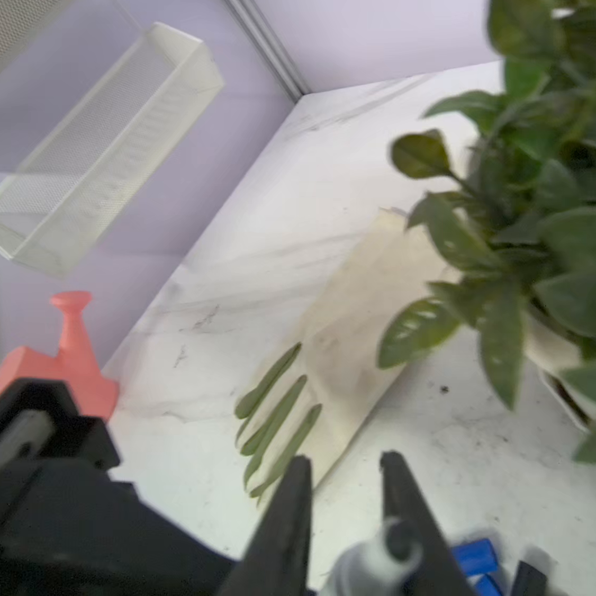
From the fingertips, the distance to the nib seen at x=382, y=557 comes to 1.3in.
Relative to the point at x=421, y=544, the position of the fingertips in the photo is higher.
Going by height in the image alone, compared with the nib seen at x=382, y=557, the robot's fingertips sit higher.
